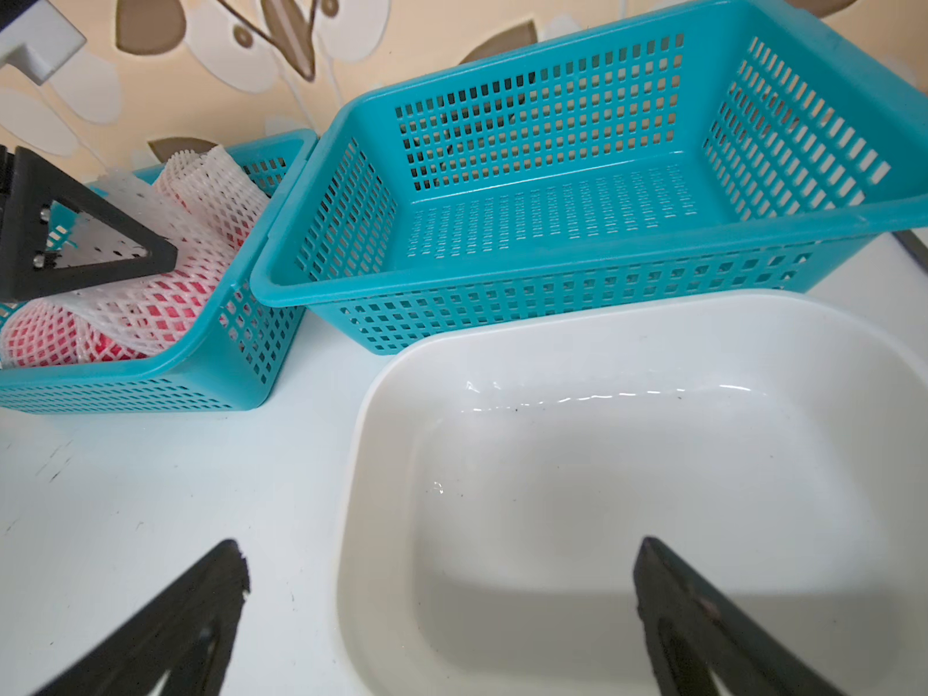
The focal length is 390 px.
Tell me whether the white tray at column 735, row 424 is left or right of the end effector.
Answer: right
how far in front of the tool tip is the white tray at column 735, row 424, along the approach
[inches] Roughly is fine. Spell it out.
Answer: four inches
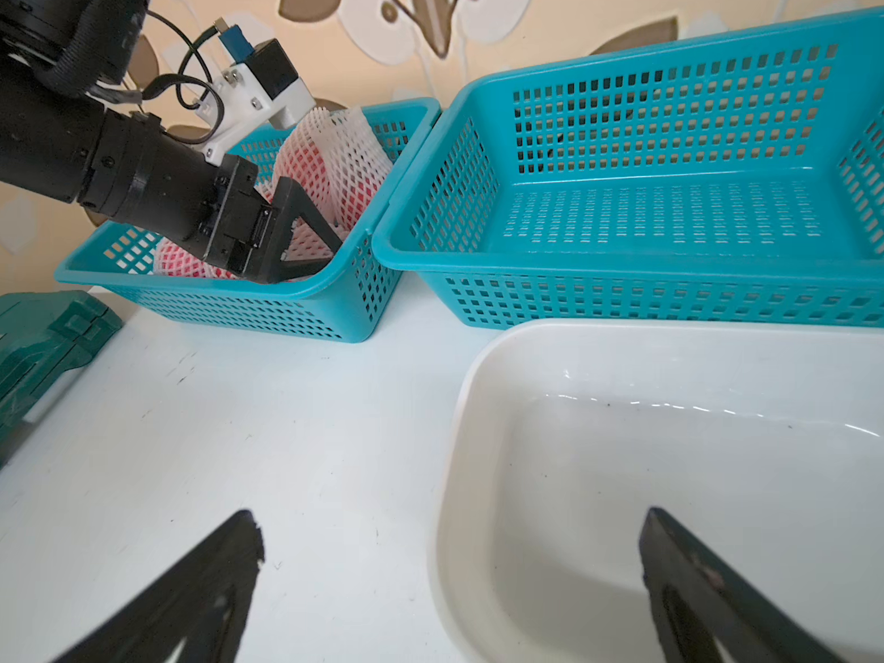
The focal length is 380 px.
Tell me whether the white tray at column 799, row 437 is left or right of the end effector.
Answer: right
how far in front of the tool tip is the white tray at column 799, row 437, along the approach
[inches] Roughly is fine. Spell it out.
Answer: four inches
